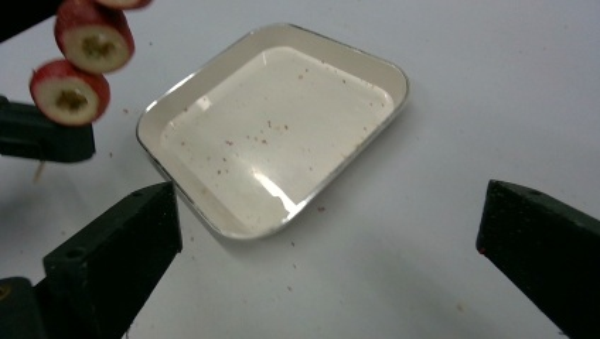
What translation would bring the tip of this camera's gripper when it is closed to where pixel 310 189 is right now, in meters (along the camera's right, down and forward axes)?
(-0.002, 0.005, 0.066)

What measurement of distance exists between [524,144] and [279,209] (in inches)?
5.55

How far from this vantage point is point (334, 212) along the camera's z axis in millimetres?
170

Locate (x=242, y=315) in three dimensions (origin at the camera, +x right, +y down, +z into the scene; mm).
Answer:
(-28, 72, 150)

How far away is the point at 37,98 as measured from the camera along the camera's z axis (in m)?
0.139

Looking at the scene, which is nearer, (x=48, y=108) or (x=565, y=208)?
(x=565, y=208)

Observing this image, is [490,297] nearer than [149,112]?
Yes

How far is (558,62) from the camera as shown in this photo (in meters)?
0.196

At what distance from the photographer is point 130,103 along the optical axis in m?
0.269

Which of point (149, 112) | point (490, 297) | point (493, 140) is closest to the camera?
point (490, 297)

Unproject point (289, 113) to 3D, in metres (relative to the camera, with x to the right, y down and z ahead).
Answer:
(-0.007, -0.039, 0.215)

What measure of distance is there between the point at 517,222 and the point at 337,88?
165 mm

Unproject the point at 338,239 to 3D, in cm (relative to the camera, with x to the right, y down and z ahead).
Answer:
(2.1, 3.7, 16.1)

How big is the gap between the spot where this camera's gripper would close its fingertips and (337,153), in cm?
7.9

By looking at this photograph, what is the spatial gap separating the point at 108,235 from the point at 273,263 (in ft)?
0.354

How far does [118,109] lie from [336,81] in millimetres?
191

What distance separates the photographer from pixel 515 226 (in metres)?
0.073

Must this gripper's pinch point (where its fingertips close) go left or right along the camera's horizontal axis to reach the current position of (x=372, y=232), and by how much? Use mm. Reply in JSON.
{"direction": "right", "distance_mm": 29}

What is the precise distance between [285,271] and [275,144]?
0.082 meters

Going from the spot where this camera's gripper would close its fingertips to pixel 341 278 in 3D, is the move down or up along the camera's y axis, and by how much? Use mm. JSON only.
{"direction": "down", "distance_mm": 47}

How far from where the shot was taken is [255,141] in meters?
0.207

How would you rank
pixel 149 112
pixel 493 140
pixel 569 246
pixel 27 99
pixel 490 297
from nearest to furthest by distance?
1. pixel 569 246
2. pixel 490 297
3. pixel 493 140
4. pixel 149 112
5. pixel 27 99

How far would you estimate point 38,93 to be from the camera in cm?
13.8

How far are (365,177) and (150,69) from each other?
23.6 cm

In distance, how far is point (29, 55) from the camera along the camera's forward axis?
0.369 metres

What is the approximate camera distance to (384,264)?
0.490 ft

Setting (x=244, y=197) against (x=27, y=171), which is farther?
(x=27, y=171)
